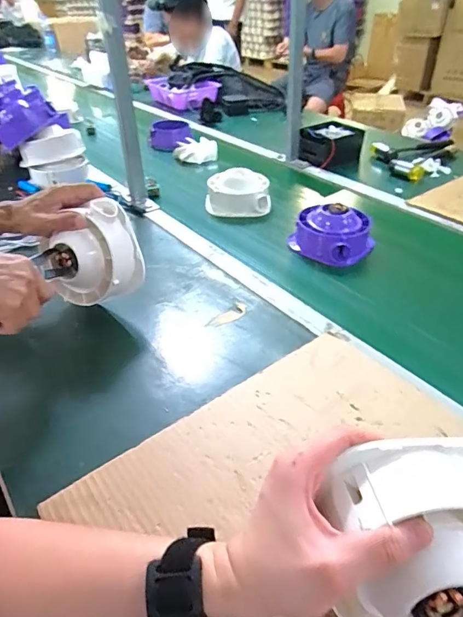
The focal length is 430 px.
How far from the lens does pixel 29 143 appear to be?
3.082 feet

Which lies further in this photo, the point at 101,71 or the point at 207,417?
the point at 101,71

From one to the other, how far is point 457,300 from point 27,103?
0.935 meters

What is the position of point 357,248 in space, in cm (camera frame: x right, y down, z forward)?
(22.1, -10.6, 76.4)

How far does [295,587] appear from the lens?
24.7 cm

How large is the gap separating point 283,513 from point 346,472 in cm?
5.2

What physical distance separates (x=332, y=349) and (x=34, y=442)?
1.190ft

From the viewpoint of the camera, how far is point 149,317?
0.622 m

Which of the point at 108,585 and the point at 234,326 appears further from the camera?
the point at 234,326

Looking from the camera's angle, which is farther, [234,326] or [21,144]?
[21,144]

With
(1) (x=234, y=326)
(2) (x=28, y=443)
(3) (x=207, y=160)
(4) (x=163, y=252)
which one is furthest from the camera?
(3) (x=207, y=160)

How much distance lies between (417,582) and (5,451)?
1.275ft

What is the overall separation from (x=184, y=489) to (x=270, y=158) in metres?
0.980

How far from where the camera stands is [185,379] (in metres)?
0.532

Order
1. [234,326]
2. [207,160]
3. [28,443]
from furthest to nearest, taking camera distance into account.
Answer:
[207,160] → [234,326] → [28,443]

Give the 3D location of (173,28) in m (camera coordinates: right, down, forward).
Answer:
(-0.326, -1.580, 2.454)

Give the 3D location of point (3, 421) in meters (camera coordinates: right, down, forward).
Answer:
(-0.251, 0.124, 0.478)

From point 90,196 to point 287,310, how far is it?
0.320 metres

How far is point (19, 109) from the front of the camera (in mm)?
934

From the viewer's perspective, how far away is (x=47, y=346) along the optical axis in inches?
23.03

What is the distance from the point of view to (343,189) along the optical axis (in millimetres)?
1067

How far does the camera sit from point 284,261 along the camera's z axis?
2.651 feet

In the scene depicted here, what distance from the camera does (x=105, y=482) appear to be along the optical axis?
0.413 m
